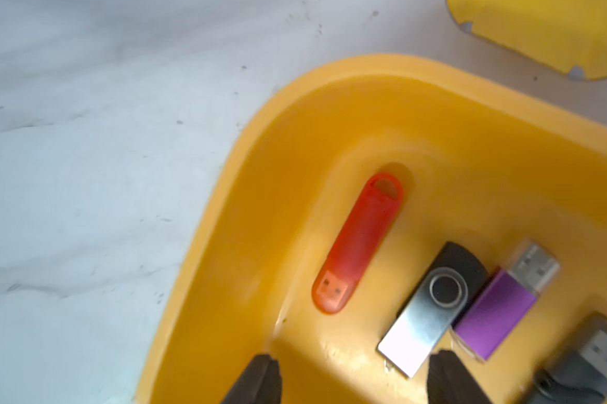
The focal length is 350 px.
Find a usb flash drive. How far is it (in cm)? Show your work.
Position in the image: (517, 286)
Edges: (467, 346), (546, 250)
Span in the image = √((546 - 467)² + (346 - 250)²) = 124 px
True span ≈ 4.6 cm
Depth = focal length × true span / span in the image = 350 × 4.6 / 124 = 13.0 cm
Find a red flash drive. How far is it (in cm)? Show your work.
Position in the image: (378, 203)
Edges: (321, 310), (393, 177)
Span in the image = √((393 - 321)² + (310 - 177)²) = 151 px
True span ≈ 6.3 cm
Depth = focal length × true span / span in the image = 350 × 6.3 / 151 = 14.6 cm
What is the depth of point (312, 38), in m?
0.171
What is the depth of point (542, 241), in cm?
13.8
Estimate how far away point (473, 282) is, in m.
0.137
